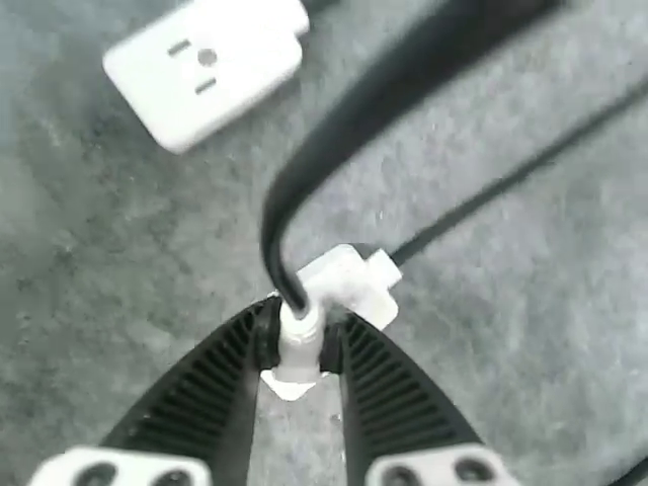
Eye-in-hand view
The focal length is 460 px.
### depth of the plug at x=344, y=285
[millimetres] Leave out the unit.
136

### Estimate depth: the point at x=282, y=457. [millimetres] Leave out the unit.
172

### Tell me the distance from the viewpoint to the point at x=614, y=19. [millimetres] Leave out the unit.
150

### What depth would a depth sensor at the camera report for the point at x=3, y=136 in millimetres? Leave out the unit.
144

